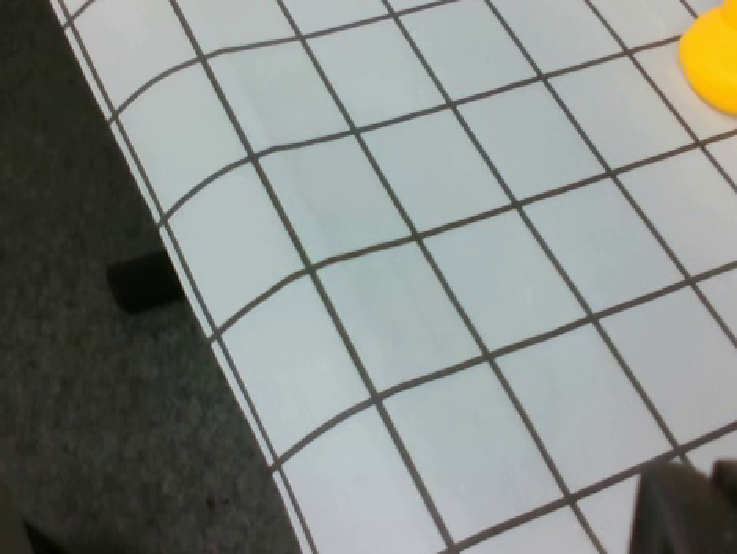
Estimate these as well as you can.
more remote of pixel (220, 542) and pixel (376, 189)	pixel (220, 542)
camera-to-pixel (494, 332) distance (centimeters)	31
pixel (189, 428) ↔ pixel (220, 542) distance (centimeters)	12
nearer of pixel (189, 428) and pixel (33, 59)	pixel (189, 428)
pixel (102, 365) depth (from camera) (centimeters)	98
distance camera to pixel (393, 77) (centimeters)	35
